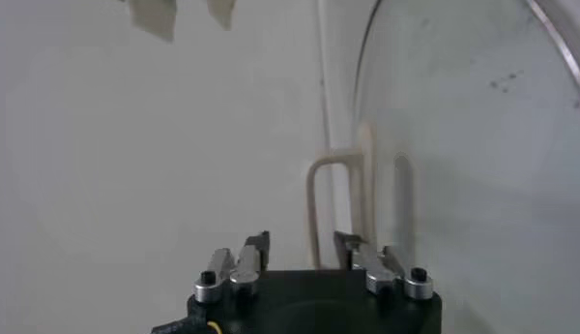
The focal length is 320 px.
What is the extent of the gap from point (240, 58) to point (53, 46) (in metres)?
0.328

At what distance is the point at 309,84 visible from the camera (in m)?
0.577

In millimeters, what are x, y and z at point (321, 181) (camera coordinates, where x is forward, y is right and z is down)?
(599, 59, 27)

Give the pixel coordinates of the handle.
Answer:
(312, 202)

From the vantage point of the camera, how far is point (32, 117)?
561mm

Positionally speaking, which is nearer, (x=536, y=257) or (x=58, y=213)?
(x=536, y=257)

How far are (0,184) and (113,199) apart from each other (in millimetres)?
205

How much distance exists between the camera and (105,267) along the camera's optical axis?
0.605 meters

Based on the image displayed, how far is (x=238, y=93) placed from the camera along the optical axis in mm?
575

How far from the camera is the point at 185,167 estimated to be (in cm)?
58.8

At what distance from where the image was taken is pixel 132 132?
57.6 centimetres

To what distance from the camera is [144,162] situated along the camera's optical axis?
0.584 m

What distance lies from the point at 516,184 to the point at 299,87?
0.489 metres

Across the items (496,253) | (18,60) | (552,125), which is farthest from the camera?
(18,60)

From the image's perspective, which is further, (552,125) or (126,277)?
(126,277)

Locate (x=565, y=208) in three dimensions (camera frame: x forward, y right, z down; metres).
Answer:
(0.098, 0.085, 0.013)

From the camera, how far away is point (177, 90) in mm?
570

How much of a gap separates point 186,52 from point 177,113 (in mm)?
109
